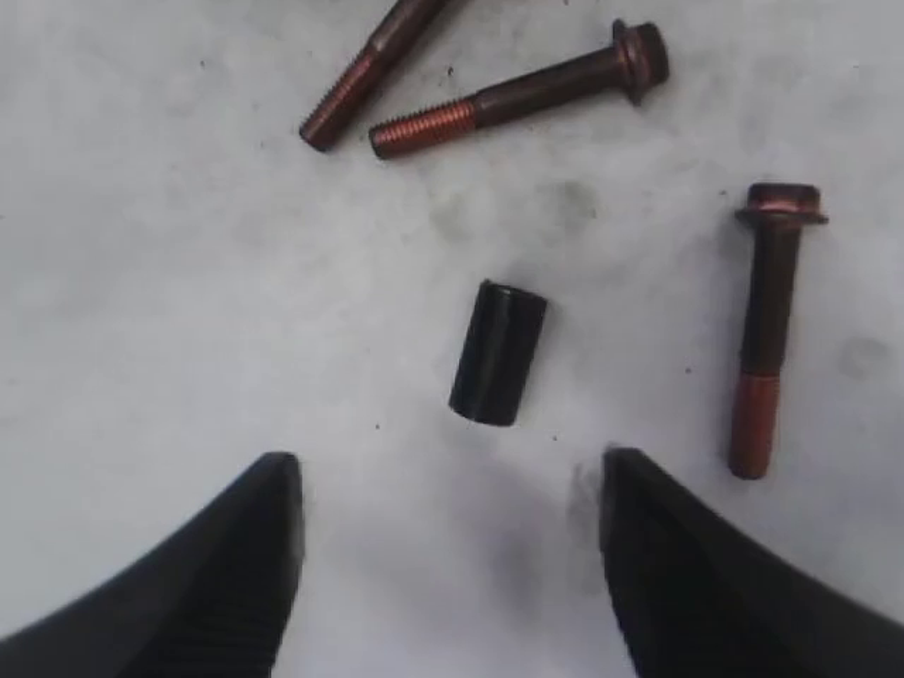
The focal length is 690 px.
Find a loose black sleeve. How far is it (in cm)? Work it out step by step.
Position in the image: (496, 352)
Edge pixels: (479, 423), (515, 289)
Span in the image = sqrt((515 - 479)**2 + (423 - 289)**2) = 139 px
Actual span ~ 3.5 cm
Depth = focal length * actual span / span in the image = 690 * 3.5 / 139 = 17.4 cm
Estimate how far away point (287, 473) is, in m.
0.11
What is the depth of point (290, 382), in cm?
18.9
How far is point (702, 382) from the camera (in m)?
0.18
